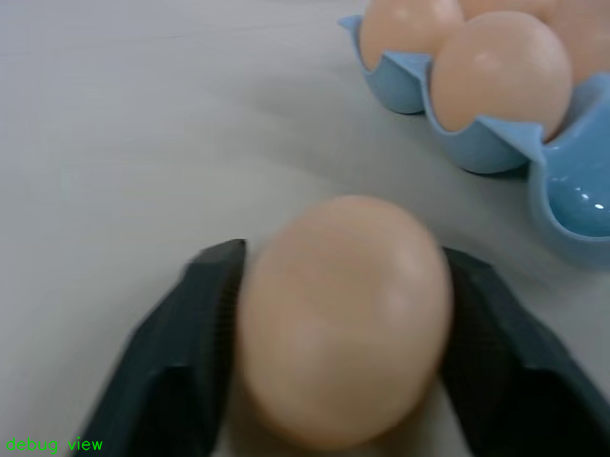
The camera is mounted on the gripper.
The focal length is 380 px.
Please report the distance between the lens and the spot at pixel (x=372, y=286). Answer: 2.7 in.
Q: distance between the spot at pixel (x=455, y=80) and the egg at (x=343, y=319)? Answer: 3.2 in.
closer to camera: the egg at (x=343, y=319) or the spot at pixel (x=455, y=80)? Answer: The egg at (x=343, y=319).
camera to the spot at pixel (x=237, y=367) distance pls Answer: 2.9 in.
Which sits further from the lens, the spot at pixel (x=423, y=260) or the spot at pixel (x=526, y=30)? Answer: The spot at pixel (x=526, y=30).
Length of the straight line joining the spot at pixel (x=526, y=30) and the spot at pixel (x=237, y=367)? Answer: 4.5 in.
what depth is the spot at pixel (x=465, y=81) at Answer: 4.2 in.
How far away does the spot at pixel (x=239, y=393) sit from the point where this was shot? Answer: 3.0 in.
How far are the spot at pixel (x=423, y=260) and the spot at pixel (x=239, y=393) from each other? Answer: 1.8 in.
